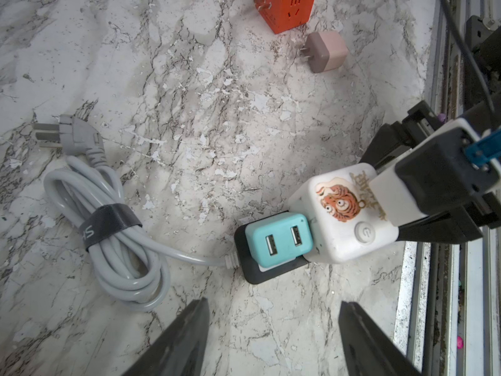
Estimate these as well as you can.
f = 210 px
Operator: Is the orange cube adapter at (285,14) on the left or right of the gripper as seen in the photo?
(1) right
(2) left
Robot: (1) right
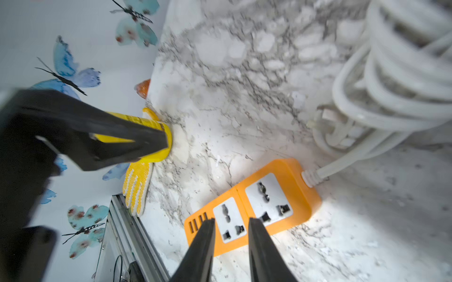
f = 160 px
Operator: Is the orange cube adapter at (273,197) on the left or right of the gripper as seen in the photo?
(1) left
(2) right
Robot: (2) right
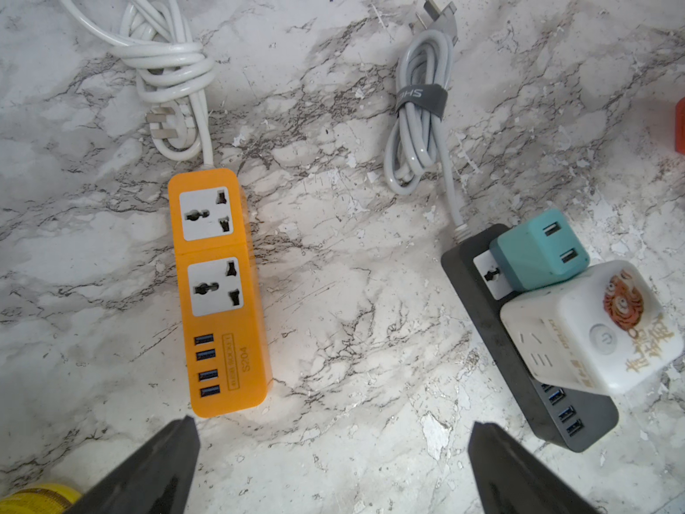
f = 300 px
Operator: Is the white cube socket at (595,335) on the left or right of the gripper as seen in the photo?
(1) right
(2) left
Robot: (1) right
